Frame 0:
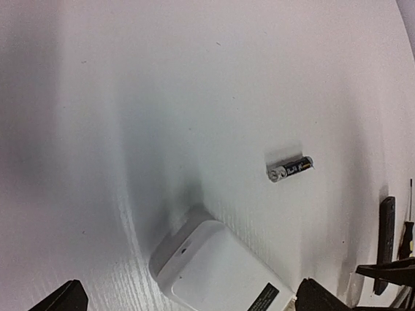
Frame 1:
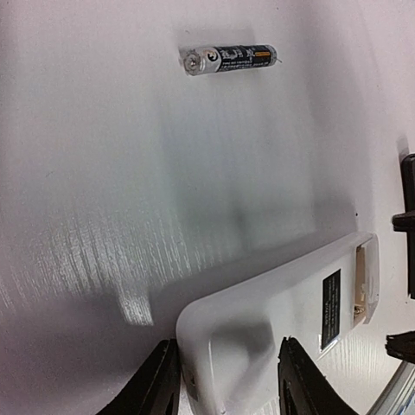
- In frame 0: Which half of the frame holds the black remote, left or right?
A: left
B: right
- B
